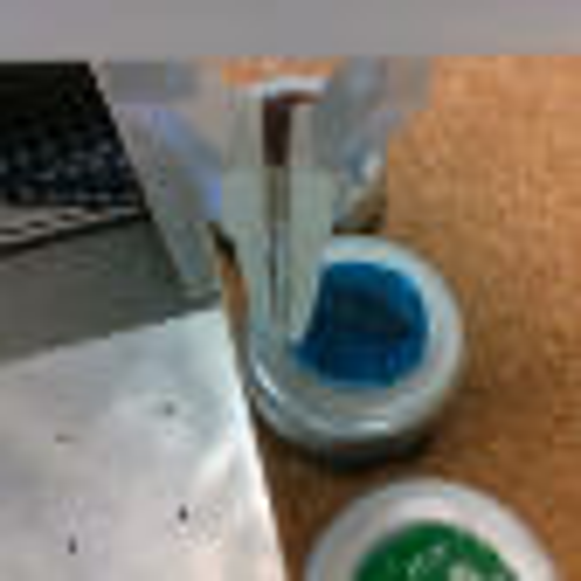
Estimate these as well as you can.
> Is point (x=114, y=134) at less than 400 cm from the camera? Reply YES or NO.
YES
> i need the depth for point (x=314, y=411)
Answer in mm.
206 mm
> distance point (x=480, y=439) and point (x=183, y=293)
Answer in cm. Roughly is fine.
147 cm
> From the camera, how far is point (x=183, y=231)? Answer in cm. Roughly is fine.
143 cm
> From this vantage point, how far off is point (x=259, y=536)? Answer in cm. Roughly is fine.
64 cm
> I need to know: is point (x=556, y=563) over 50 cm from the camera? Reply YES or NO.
NO
